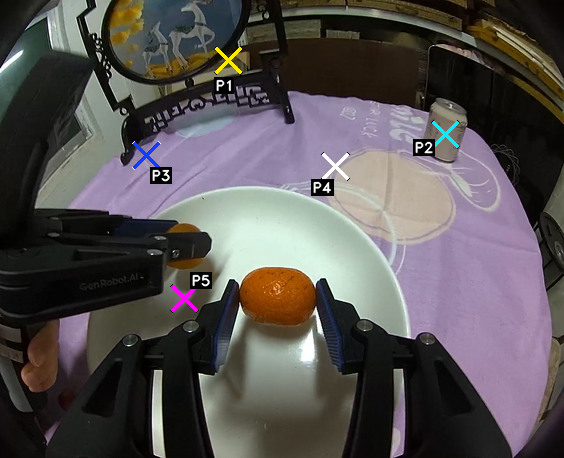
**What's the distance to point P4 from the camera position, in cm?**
26.3 centimeters

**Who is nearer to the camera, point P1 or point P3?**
point P3

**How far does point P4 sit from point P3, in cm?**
36.6 centimeters

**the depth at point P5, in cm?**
16.7 centimeters

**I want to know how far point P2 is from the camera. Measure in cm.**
22.1 centimeters

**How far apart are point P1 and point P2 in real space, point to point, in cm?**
109.7 centimeters

